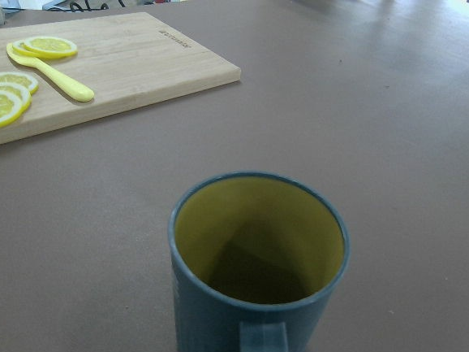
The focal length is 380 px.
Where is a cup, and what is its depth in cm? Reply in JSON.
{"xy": [259, 244], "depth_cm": 23.0}
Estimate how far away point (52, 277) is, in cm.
24.7
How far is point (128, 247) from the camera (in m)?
0.274
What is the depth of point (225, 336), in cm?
15.5
